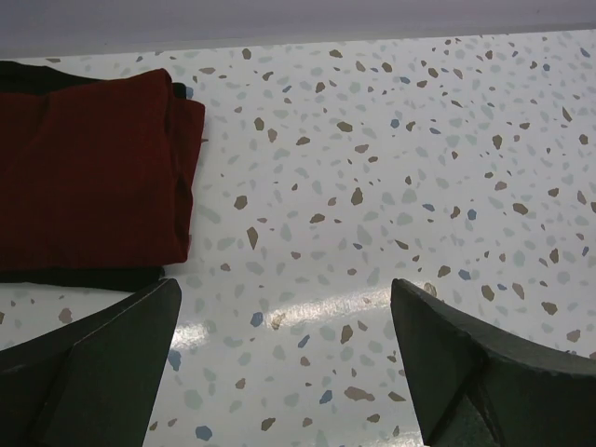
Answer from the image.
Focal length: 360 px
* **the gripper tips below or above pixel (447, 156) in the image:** below
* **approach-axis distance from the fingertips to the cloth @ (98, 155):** 8 in
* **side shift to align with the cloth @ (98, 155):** left by 8 in
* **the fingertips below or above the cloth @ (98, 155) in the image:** below
